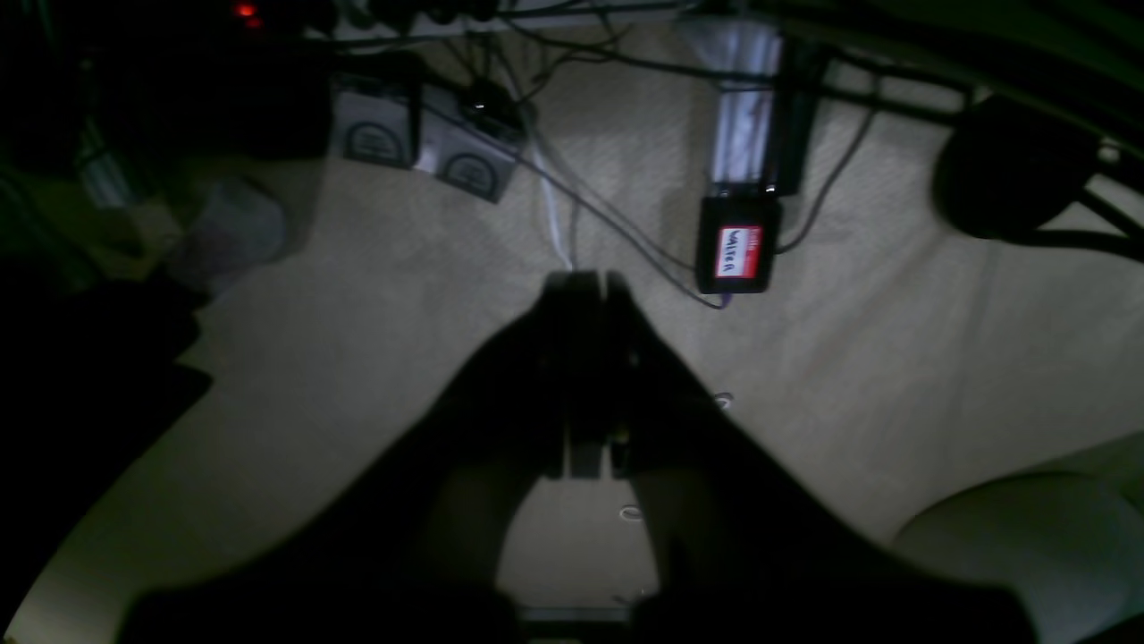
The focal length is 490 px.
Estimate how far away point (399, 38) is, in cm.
47.6
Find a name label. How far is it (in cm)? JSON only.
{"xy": [737, 256], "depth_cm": 60.0}
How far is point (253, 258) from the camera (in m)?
0.677
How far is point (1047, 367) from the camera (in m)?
0.779
